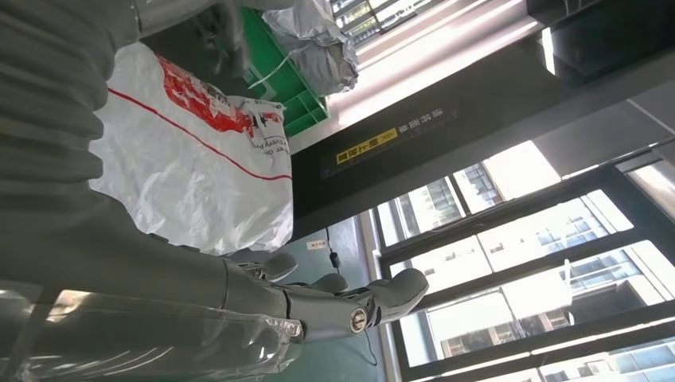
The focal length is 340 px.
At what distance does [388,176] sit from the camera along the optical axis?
1.479 ft

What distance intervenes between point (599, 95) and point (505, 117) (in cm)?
9.8

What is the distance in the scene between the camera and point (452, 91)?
0.464m

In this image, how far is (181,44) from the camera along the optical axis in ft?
1.596

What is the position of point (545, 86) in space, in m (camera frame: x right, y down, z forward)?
(0.246, -0.129, 0.400)

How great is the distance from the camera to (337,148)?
0.517m

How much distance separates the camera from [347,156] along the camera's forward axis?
0.500 meters

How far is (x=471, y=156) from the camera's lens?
423mm

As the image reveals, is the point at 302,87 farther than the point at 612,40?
Yes

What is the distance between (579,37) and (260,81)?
514mm

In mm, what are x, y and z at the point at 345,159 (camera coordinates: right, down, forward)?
(13, -52, 498)

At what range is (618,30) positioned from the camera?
1.278 feet

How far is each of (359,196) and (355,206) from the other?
18mm

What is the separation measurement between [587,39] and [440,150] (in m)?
0.214

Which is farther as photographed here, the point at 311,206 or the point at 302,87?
the point at 302,87

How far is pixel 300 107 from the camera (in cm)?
72.1

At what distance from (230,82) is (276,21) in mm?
130

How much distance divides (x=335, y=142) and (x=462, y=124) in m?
0.186

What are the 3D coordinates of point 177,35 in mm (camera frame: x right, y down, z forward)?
(-227, -229, 486)

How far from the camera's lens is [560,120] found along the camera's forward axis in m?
0.396

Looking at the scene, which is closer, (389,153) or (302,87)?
(389,153)
